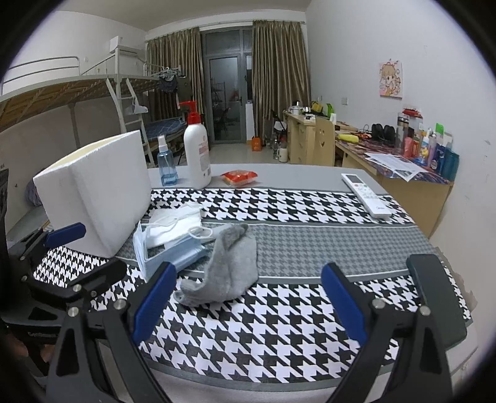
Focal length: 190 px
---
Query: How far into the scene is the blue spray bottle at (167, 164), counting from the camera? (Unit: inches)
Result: 17.0 inches
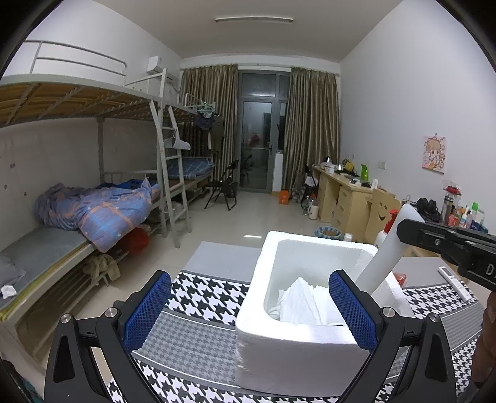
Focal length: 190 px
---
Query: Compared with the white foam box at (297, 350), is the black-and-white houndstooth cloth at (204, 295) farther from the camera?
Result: yes
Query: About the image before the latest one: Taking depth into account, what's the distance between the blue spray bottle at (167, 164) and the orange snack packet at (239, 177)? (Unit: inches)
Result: 7.3 inches
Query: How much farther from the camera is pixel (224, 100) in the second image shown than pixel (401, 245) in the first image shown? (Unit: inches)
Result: 120.9 inches
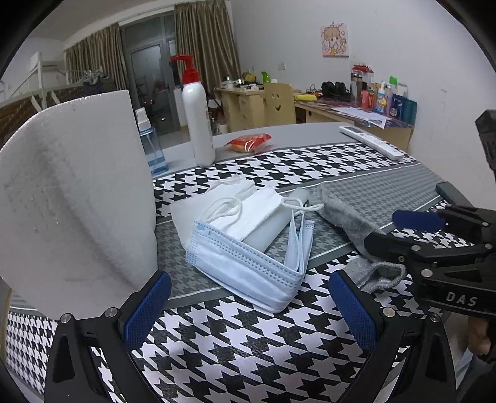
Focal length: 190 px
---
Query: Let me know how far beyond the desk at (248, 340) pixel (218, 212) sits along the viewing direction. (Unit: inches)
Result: 3.4 inches
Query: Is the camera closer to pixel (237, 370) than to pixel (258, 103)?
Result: yes
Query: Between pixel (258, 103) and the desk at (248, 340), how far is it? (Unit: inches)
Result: 71.6 inches
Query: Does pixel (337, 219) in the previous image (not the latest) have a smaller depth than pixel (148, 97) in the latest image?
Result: yes
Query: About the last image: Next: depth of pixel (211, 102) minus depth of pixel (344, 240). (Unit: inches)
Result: 96.7 inches
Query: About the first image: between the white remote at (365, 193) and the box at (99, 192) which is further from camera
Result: the white remote
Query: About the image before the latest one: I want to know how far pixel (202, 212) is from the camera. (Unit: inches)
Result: 111.8 inches
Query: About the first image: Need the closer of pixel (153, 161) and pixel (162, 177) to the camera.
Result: pixel (162, 177)
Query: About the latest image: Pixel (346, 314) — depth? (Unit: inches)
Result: 3.1 inches
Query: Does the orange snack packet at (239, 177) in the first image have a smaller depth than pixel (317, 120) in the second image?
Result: yes
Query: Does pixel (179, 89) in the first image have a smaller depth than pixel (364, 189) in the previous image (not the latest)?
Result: no
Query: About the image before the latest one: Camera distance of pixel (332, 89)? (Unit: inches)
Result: 117.9 inches
